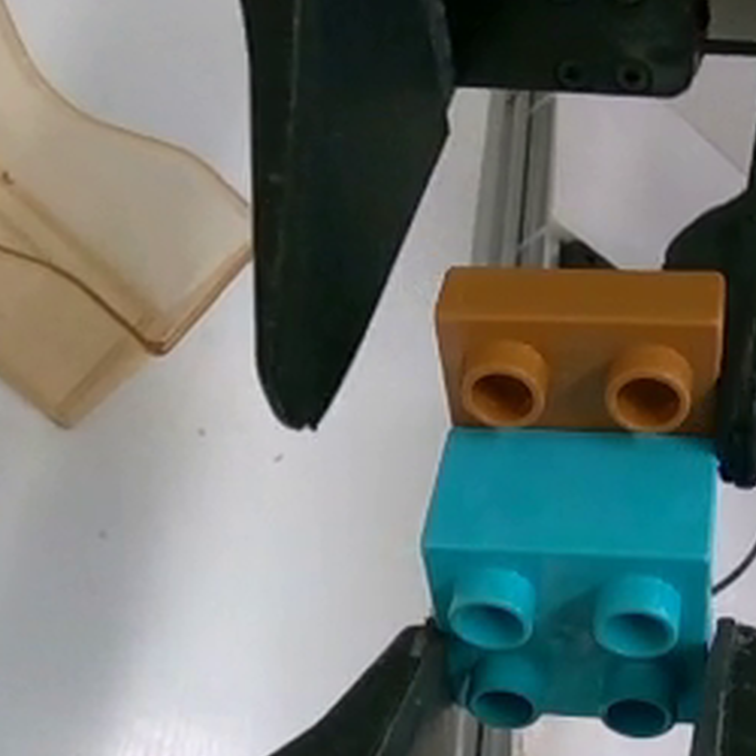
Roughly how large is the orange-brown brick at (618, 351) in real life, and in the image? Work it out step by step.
Actual span ≈ 3.2 cm
Opposite edges: (438, 346), (720, 354)
Span in pixels = sqrt((720 - 438)^2 + (354 - 346)^2) = 282 px
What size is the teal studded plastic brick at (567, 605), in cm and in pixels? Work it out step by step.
Actual span ≈ 3.4 cm
Opposite edges: (563, 715), (574, 434)
Span in pixels = sqrt((574 - 563)^2 + (715 - 434)^2) = 281 px
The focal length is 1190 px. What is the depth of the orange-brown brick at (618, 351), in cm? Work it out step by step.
Depth = focal length * actual span / span in pixels = 1190 * 3.2 / 282 = 13.5 cm
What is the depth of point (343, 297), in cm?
16.0
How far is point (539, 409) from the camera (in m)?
0.14
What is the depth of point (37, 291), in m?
0.41
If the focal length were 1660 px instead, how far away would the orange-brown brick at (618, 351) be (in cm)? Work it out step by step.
Depth = focal length * actual span / span in pixels = 1660 * 3.2 / 282 = 18.8 cm
